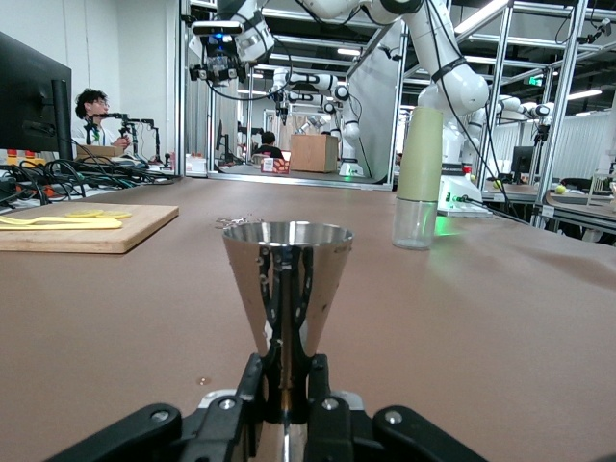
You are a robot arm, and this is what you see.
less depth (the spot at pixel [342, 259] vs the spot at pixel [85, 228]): spot at pixel [342, 259]
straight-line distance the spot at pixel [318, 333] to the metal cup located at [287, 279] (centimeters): 2.6
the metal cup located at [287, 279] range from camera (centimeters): 11.3
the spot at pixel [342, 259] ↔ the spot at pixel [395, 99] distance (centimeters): 250.0
